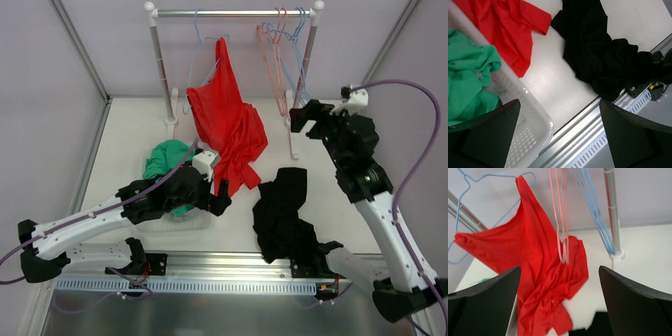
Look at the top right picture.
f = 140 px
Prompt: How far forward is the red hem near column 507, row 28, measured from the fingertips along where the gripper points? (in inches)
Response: 8.5 in

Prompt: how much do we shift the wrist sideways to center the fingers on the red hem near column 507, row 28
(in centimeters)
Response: 12.0 cm left

